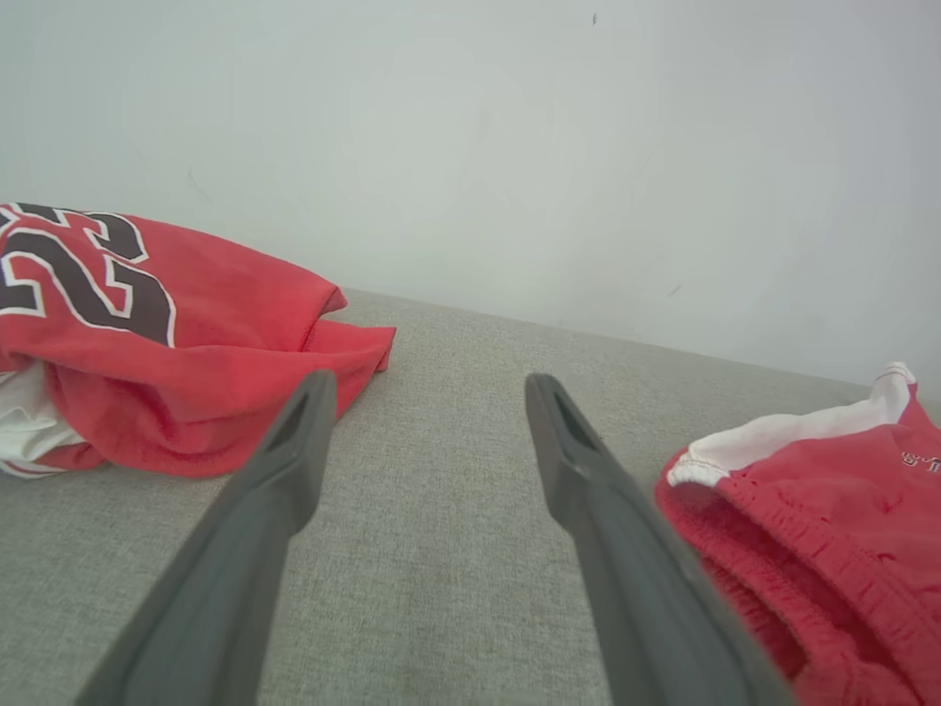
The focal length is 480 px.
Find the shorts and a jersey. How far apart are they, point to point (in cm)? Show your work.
Shorts: pixel (863, 511), depth ≈ 19.9 cm
Jersey: pixel (79, 324), depth ≈ 16.9 cm
Offset across the image ≈ 32.7 cm
Depth offset = 19.9 − 16.9 = 3.0 cm
Distance = √(offset across the image² + depth offset²) = √(32.7² + 3.0²) = 32.8 cm
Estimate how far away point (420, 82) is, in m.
0.480
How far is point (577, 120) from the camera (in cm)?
48.2
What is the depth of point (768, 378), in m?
0.385
